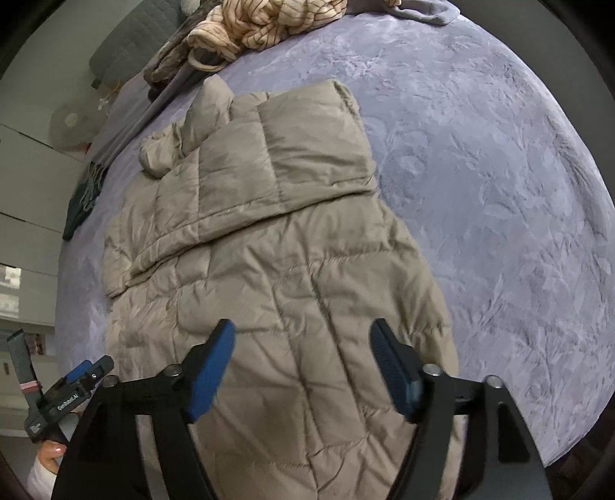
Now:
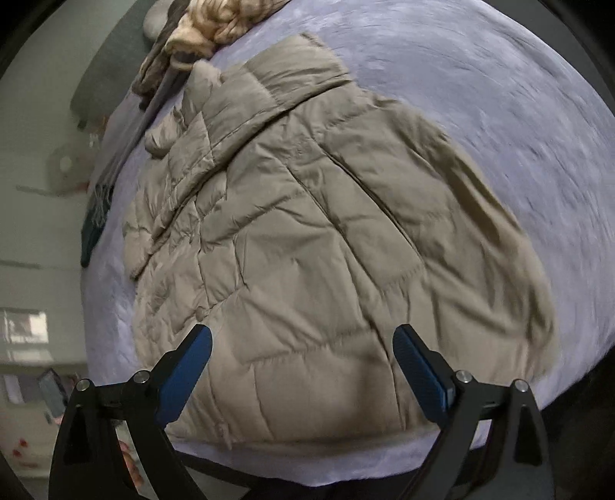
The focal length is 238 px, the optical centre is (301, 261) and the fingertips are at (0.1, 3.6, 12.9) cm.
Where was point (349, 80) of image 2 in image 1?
[372, 189]
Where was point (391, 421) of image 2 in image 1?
out of view
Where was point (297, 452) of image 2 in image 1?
out of view
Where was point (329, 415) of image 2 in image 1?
out of view
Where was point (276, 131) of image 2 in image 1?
[269, 238]
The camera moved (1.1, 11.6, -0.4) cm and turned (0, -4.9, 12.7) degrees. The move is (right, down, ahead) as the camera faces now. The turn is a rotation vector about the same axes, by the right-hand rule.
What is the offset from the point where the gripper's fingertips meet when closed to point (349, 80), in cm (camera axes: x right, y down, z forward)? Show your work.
Same point in image 1: (372, 189)
Lens distortion: too large to triangulate
Estimated depth ≈ 19.3 cm
Right of the camera ≈ 5.1 cm
Down from the camera ≈ -19.2 cm
Offset = (right, down, depth) − fingertips = (5.1, -19.2, 19.3) − (0.1, 3.6, 12.9) = (5.0, -22.8, 6.4) cm
Between the fingers? no
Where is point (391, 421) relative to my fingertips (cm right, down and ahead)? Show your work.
Same point in image 1: out of view, so can't triangulate
Estimated depth ≈ 11.1 cm
Right of the camera ≈ 5.4 cm
Down from the camera ≈ 9.6 cm
Offset = (right, down, depth) − fingertips = (5.4, 9.6, 11.1) − (0.1, 3.6, 12.9) = (5.3, 6.0, -1.8) cm
Between the fingers? no
